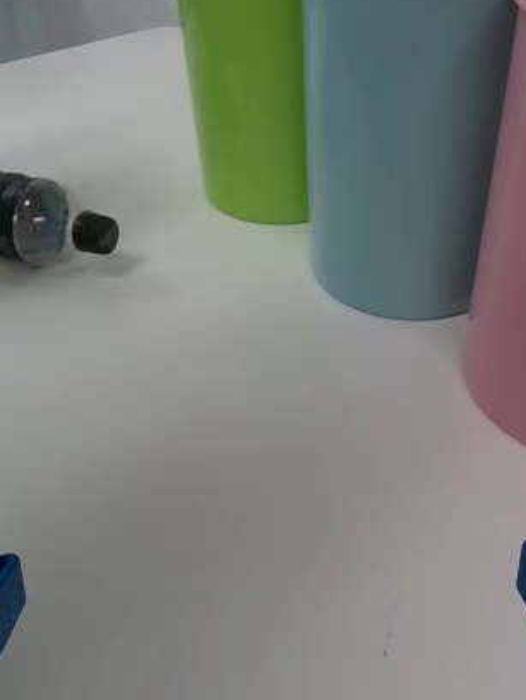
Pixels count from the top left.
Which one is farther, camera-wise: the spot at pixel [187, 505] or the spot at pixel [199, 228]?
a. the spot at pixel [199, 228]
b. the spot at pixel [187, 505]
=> a
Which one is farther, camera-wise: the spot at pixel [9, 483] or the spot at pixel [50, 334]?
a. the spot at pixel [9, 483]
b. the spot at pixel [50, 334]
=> b
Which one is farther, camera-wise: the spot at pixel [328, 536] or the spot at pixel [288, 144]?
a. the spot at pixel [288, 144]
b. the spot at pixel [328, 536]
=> a
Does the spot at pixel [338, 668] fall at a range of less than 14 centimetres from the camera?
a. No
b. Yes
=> a
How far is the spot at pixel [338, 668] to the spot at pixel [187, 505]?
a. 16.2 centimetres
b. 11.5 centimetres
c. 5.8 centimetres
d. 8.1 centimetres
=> b
